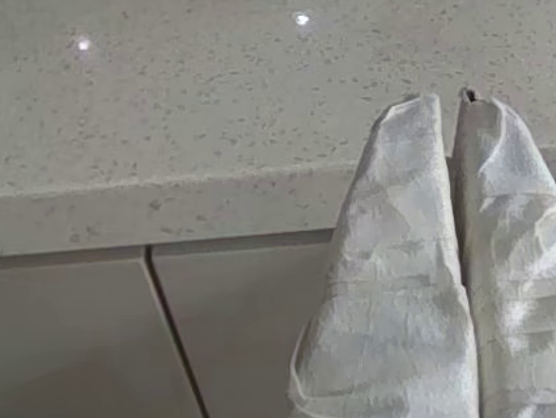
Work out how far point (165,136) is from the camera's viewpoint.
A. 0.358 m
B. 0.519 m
A
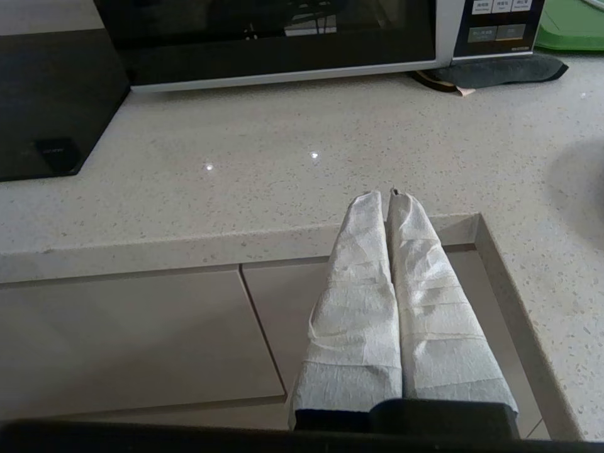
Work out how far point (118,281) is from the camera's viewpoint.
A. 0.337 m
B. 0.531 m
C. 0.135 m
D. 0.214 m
A
